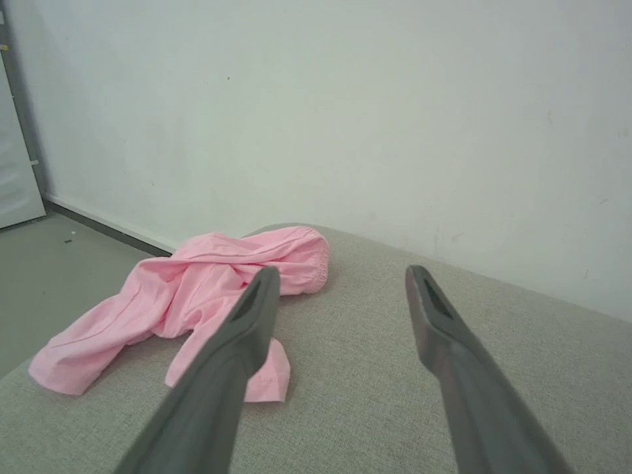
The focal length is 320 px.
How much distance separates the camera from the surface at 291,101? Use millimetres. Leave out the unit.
682
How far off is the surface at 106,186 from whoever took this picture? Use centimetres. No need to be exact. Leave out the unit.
122
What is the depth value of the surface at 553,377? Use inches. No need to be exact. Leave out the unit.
11
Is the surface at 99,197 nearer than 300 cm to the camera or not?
Yes.
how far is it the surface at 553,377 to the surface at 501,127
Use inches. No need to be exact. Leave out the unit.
15
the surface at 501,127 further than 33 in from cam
No.
